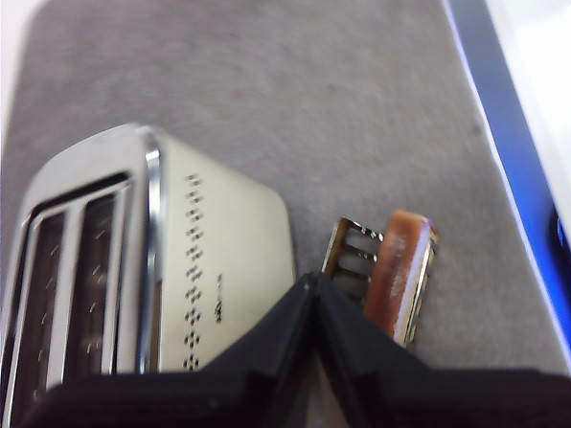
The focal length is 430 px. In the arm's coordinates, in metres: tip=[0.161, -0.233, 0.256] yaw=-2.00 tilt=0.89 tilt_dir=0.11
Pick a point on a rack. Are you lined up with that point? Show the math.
Rack: at (350, 257)
Going straight down, the gripper lands at: (500, 344)
Gap right in the image ≈ -0.101 m
Gap up in the image ≈ 0.071 m
Image right, in the arm's axes = (cos(yaw), sin(yaw)) = (cos(-2.00), sin(-2.00)) = (-0.416, -0.909)
Image up, in the arm's axes = (-sin(yaw), cos(yaw)) = (0.909, -0.416)
Move = gap right × image right + gap up × image up = -0.101 × (-0.416, -0.909) + 0.071 × (0.909, -0.416) = (0.107, 0.062) m
New position = tip + move = (0.161, -0.233) + (0.107, 0.062) = (0.268, -0.171) m
Distance to move = √(0.107² + 0.062²) = 0.124 m
Lined up (within 0.02 m)? 0.124 ≥ 0.02, so no
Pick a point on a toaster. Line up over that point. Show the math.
Toaster: at (206, 257)
Going straight down, the gripper lands at: (500, 344)
Gap right in the image ≈ -0.153 m
Gap up in the image ≈ 0.055 m
Image right, in the arm's axes = (cos(yaw), sin(yaw)) = (cos(-2.00), sin(-2.00)) = (-0.416, -0.909)
Image up, in the arm's axes = (-sin(yaw), cos(yaw)) = (0.909, -0.416)
Move = gap right × image right + gap up × image up = -0.153 × (-0.416, -0.909) + 0.055 × (0.909, -0.416) = (0.114, 0.116) m
New position = tip + move = (0.161, -0.233) + (0.114, 0.116) = (0.275, -0.117) m
Distance to move = √(0.114² + 0.116²) = 0.163 m
Lined up to begin with (within 0.02 m)? 0.163 ≥ 0.02, so no
